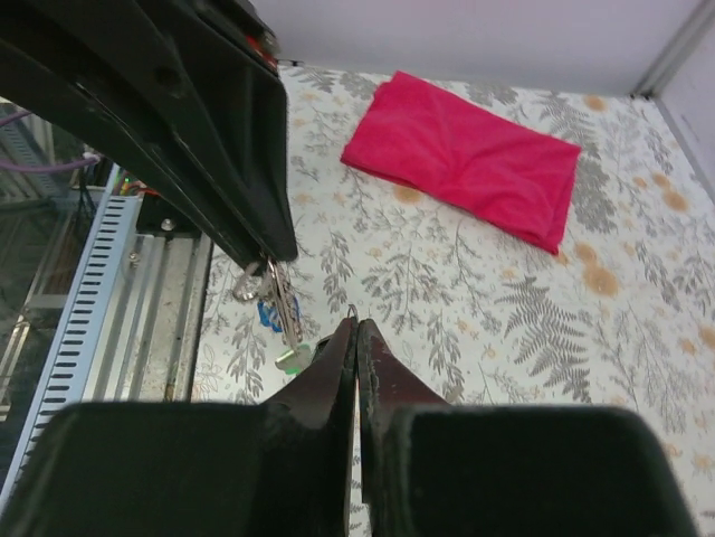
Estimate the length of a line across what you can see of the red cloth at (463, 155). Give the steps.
True span: about 29.8 cm
Endpoints: (367, 114), (569, 201)
Apparent span = sqrt((569 - 367)^2 + (201 - 114)^2) = 220 px
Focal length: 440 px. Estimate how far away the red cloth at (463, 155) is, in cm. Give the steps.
Depth = focal length * true span / apparent span = 440 * 29.8 / 220 = 59.6 cm
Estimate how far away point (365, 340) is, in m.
0.120
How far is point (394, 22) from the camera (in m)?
0.694
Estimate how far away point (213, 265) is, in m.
0.477
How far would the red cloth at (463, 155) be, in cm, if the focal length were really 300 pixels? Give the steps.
Depth = focal length * true span / apparent span = 300 * 29.8 / 220 = 40.6 cm
